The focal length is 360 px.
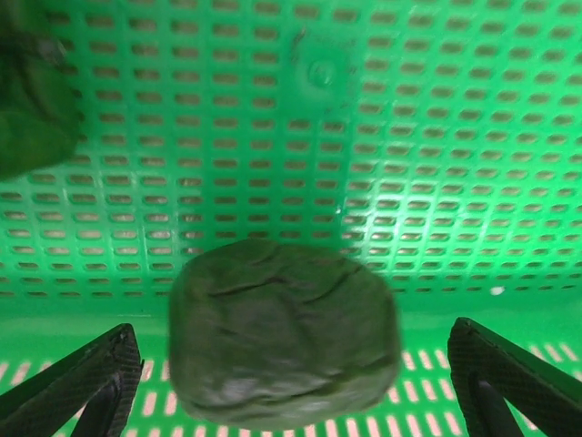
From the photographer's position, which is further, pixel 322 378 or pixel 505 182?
pixel 505 182

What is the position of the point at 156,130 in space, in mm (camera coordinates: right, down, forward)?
(-42, -27, 113)

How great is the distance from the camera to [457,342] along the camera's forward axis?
91 mm

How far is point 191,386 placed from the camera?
0.09 m

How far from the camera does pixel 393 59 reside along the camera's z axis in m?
0.11

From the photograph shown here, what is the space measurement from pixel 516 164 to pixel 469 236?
0.03 metres

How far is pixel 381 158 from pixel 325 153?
2.1cm

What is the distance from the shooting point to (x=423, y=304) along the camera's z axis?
0.15 metres

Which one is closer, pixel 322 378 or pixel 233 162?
pixel 322 378

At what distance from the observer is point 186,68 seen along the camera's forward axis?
0.350 ft

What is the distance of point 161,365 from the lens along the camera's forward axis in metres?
0.13

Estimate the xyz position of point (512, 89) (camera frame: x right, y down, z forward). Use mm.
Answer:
(77, -43, 119)

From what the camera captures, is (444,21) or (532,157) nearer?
(444,21)

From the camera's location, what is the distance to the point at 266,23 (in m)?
0.10

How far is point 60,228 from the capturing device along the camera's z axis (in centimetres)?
12.3

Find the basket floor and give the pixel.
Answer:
(409, 137)

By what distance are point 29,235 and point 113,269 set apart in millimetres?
30

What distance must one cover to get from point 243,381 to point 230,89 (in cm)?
8.3
